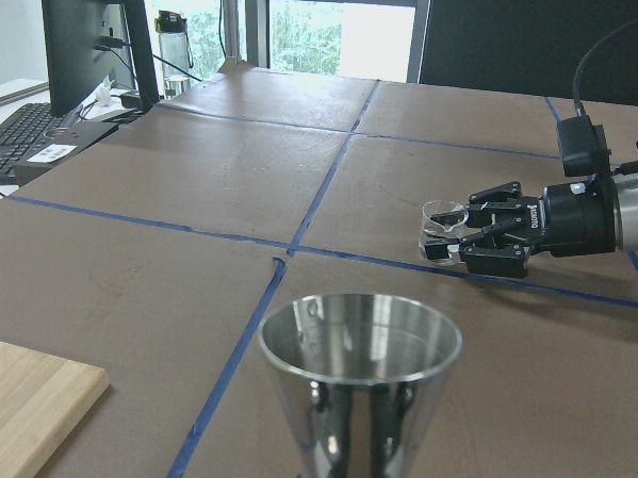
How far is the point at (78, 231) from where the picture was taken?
59.4 centimetres.
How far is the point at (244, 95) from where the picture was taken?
108.9 centimetres.
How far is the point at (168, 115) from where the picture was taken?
95.4 centimetres.
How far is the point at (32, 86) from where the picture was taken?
135.5 centimetres.
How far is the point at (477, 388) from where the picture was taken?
41.5 centimetres.
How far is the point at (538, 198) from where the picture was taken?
51.0 centimetres.
